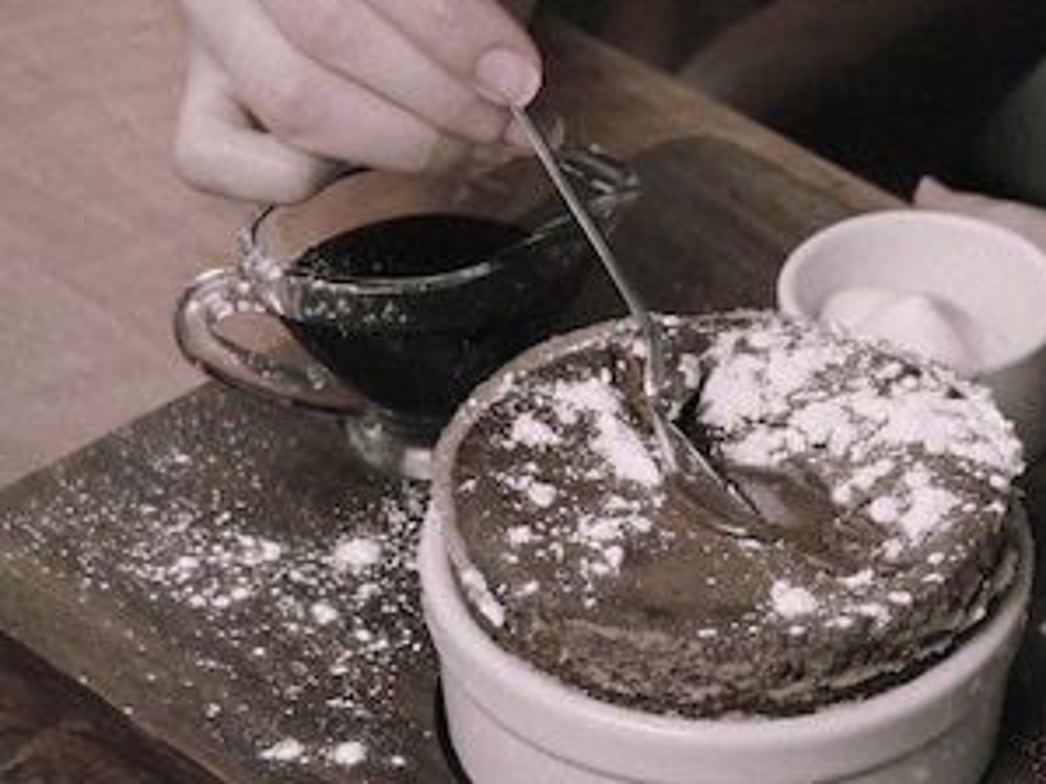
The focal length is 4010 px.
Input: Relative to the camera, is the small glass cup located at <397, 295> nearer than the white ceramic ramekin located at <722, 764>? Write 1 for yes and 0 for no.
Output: 0
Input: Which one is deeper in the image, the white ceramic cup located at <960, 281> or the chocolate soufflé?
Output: the white ceramic cup
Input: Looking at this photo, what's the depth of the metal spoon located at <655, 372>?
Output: 27.6 in
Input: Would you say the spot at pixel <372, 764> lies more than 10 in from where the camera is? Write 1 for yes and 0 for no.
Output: 1
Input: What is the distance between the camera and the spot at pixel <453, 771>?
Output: 27.1 in
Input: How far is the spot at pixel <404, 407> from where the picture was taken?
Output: 29.9 in
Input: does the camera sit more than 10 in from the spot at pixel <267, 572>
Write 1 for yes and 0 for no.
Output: 1
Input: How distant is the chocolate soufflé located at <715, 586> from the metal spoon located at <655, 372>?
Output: 2.5 in
